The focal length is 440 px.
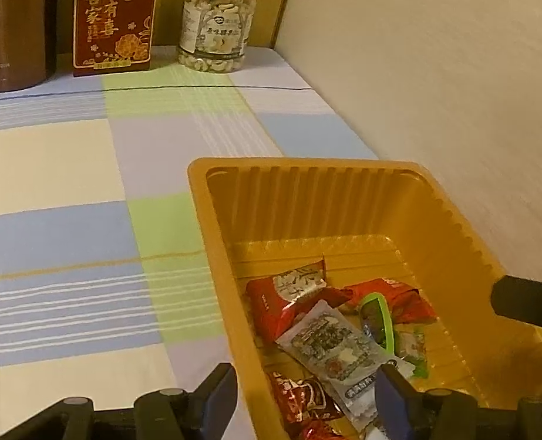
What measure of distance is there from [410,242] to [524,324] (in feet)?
0.437

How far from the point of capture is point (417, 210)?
0.372 m

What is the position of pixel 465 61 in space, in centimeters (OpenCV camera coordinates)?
(18.4, -15.8, 37.6)

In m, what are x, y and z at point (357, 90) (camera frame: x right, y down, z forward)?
(0.107, -0.166, 0.535)

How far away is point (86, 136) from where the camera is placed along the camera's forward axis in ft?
1.403

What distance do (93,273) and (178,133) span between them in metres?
0.207

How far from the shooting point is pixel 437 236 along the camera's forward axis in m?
0.347

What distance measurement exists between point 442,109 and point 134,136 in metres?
0.317

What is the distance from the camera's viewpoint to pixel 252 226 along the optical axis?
0.349m

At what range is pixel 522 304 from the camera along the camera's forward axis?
0.553 feet

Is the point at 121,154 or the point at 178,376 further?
the point at 121,154

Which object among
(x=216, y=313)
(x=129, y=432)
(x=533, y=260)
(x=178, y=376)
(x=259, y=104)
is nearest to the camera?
(x=129, y=432)

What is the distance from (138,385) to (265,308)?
0.098m

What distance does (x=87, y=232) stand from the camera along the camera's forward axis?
0.332m

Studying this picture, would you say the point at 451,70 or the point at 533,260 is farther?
the point at 451,70

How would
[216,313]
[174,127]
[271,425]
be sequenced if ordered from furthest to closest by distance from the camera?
[174,127] > [216,313] > [271,425]

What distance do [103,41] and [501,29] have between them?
45.5 cm

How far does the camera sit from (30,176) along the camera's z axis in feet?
1.209

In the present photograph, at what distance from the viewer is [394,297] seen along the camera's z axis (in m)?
0.302

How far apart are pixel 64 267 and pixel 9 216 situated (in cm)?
8.4

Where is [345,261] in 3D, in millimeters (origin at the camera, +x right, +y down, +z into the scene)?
(62, 35, 362)

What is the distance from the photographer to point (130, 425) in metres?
0.090
